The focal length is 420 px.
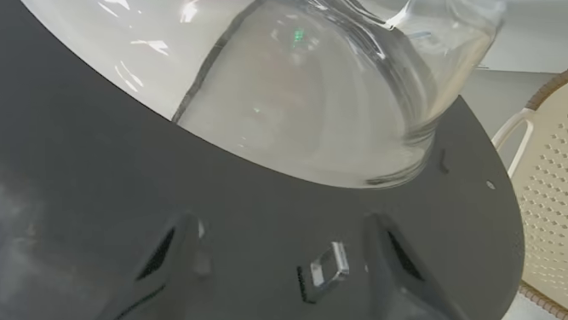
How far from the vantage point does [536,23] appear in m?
0.458

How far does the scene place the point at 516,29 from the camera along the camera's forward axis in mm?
494

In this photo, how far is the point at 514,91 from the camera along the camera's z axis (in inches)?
25.53

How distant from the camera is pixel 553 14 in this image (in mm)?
422

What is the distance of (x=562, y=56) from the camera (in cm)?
51.7

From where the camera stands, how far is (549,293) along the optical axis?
396mm

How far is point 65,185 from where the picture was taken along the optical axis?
0.123 metres

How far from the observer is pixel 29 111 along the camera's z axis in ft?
0.430
